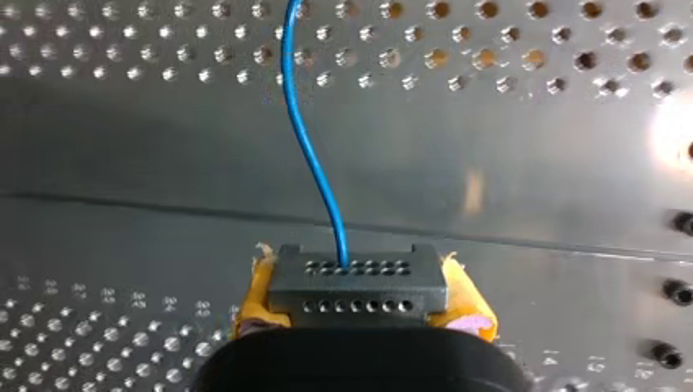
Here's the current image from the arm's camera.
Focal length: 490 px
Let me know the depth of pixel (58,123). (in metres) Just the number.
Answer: 0.267
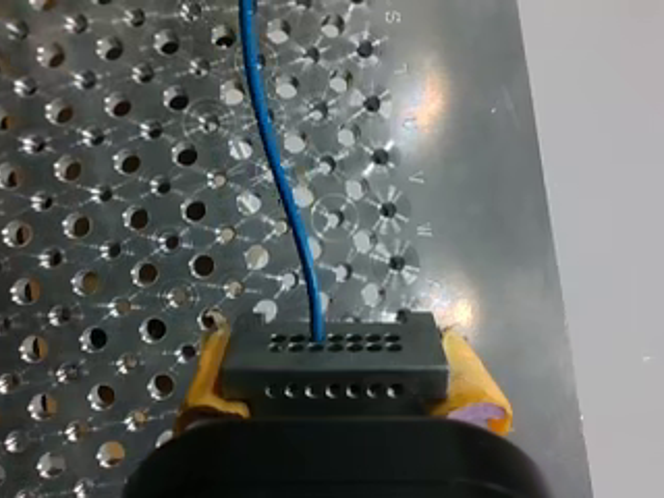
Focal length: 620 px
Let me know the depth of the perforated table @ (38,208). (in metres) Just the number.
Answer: 0.216
